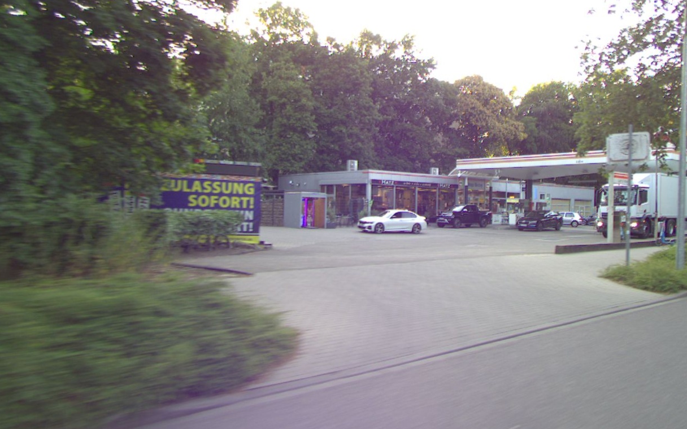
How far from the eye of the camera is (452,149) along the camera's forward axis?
72.6 metres

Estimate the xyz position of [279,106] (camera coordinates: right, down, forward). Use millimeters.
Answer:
(-6229, -10268, 55946)

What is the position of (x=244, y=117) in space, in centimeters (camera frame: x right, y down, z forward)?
(-887, -848, 5136)

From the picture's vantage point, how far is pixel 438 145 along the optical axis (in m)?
73.2

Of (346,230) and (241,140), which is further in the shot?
(241,140)

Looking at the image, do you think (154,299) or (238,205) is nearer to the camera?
(154,299)

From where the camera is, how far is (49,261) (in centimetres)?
970

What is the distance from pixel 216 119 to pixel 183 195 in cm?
3040

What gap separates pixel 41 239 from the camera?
9.04 metres

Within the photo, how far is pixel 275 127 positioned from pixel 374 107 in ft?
35.8

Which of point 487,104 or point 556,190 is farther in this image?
point 487,104

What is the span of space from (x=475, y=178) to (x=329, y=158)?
1909 centimetres

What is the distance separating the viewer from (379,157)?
69.8 meters

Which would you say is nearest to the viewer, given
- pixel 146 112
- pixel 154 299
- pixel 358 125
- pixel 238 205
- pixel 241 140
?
pixel 154 299

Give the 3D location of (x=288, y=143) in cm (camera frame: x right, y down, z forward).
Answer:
(-611, -779, 6366)

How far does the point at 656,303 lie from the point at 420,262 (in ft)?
20.3

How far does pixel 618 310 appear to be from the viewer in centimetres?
864

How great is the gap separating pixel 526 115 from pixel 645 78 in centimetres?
6712

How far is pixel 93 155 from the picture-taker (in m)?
16.3

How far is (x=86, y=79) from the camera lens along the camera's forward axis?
19.6 m

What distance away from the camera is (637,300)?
9.50 metres

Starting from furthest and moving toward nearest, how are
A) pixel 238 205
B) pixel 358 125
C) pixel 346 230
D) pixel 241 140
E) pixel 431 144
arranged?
pixel 431 144 → pixel 358 125 → pixel 241 140 → pixel 346 230 → pixel 238 205

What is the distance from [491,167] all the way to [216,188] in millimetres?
26731
